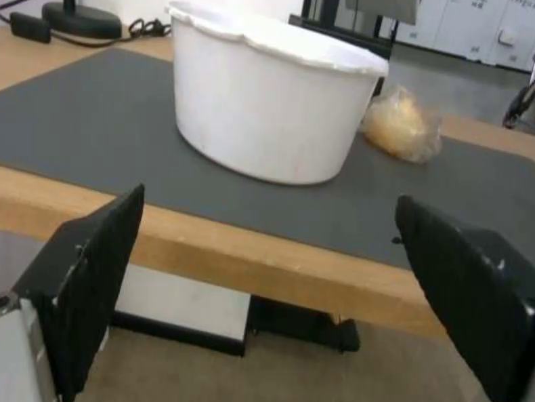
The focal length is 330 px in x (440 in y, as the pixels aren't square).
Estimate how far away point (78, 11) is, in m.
0.630
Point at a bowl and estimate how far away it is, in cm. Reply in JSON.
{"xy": [271, 116], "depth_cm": 27.5}
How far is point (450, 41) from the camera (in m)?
2.559
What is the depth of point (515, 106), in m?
2.002
